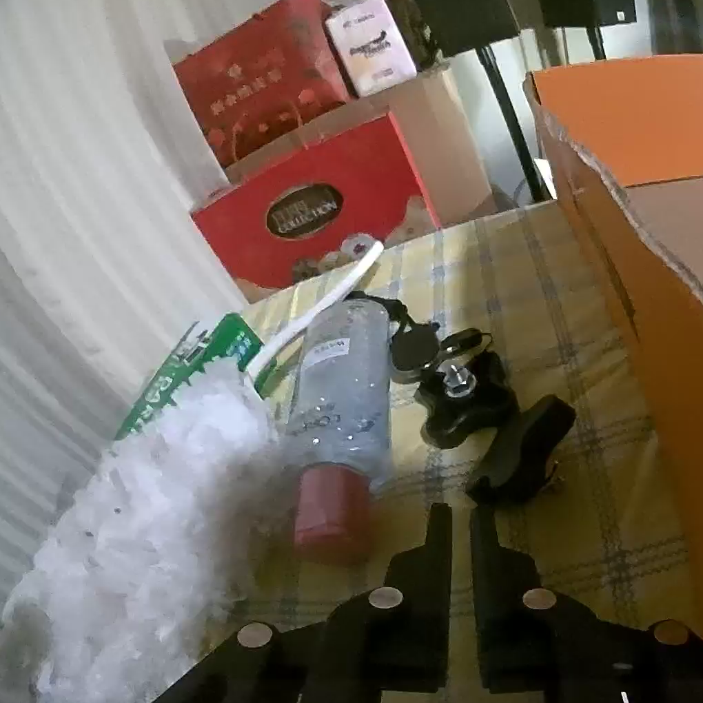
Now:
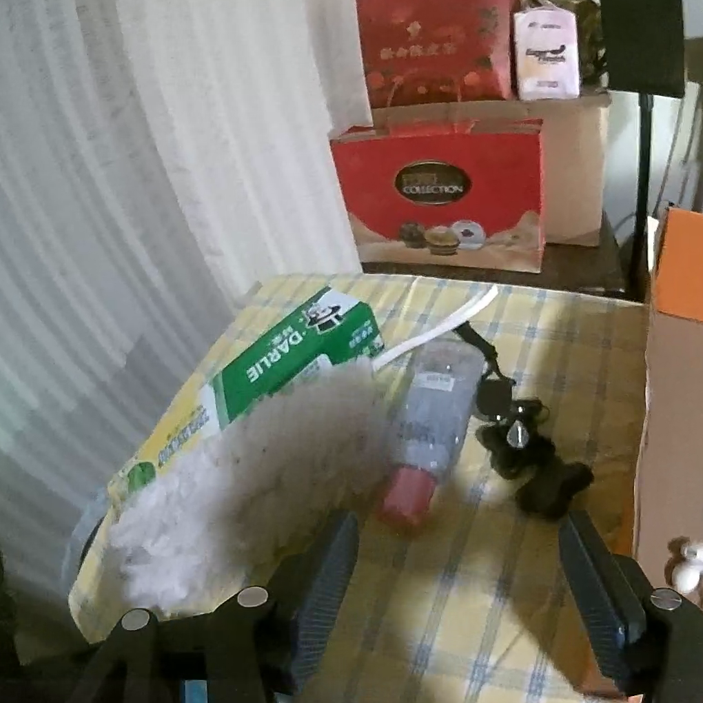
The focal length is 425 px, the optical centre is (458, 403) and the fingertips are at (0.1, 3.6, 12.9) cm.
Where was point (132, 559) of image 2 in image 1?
out of view
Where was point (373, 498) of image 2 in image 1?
[288, 532]
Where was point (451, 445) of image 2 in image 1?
[371, 423]
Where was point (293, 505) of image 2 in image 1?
[183, 578]
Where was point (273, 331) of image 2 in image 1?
[147, 389]
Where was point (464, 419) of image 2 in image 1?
[381, 387]
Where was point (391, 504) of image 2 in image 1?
[305, 526]
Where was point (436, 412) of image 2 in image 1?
[336, 385]
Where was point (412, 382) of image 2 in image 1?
[302, 370]
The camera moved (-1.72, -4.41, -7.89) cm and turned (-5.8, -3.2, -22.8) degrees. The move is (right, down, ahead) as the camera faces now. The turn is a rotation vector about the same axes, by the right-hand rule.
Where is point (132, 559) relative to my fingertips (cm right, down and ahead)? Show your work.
Match in image 1: out of view, so can't triangulate
Depth ~ 15.6 cm
Right of the camera ~ -16.3 cm
Down from the camera ~ 7.8 cm
Offset = (right, down, depth) - fingertips = (-16.3, 7.8, 15.6) - (0.1, 3.6, 12.9) = (-16.4, 4.2, 2.7) cm
If I closed now, would that point be between the fingertips? no
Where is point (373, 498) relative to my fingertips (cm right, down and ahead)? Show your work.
Match in image 1: (288, 532)
Lens distortion: too large to triangulate
Depth ~ 24.3 cm
Right of the camera ~ -5.0 cm
Down from the camera ~ 5.6 cm
Offset = (right, down, depth) - fingertips = (-5.0, 5.6, 24.3) - (0.1, 3.6, 12.9) = (-5.1, 2.0, 11.4) cm
If I closed now, would that point be between the fingertips? no
